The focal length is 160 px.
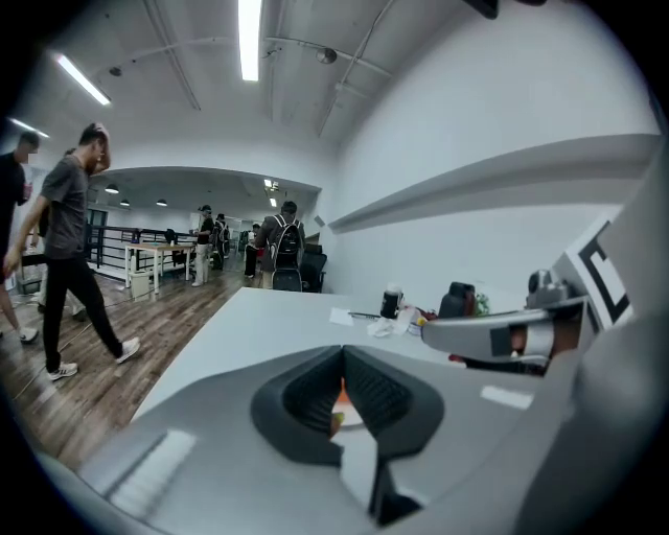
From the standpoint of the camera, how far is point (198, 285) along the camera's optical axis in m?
2.508

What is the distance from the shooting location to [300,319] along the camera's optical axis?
0.535 m

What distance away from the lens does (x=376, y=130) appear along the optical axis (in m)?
1.284

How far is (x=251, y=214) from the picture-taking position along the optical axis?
4.134 m

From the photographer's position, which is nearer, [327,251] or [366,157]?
[366,157]

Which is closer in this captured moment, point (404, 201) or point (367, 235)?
point (404, 201)

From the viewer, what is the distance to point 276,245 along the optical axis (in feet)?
4.586

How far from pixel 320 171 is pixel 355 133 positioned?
867 millimetres

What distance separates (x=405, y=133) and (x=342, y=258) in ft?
4.911

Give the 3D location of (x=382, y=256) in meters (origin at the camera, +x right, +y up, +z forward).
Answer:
(0.380, 0.090, 1.274)

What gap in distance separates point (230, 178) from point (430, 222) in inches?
202.47

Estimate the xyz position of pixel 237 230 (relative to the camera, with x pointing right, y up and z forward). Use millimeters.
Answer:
(-2872, 1084, 4110)

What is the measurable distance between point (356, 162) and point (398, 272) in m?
1.427

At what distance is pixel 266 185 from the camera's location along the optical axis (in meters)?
3.817

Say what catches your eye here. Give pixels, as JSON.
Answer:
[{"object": "food", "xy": [339, 396]}]

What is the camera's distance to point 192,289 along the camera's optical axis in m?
2.243

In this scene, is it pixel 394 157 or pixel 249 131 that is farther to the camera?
pixel 249 131

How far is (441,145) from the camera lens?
62.1 cm
